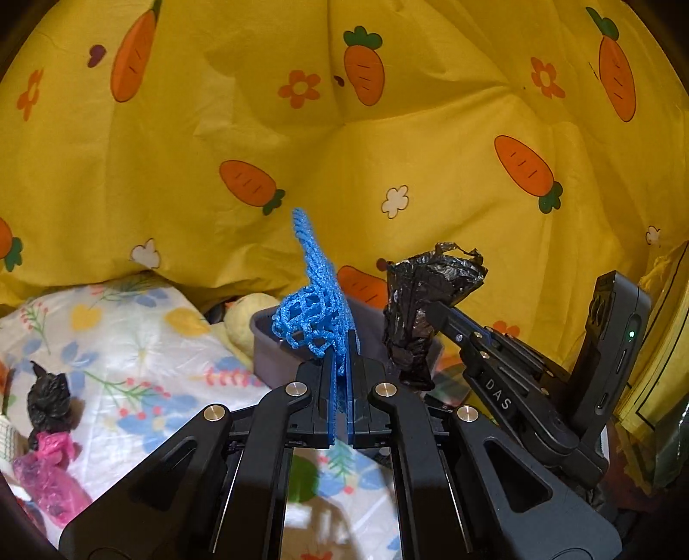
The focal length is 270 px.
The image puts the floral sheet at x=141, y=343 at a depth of 27.8 cm.
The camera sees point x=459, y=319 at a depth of 17.5 cm.
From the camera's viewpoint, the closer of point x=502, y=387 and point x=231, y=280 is point x=502, y=387.
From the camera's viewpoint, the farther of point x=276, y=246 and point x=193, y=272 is point x=276, y=246.
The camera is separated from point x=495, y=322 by 45.2 cm.
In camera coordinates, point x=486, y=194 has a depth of 41.4 cm.
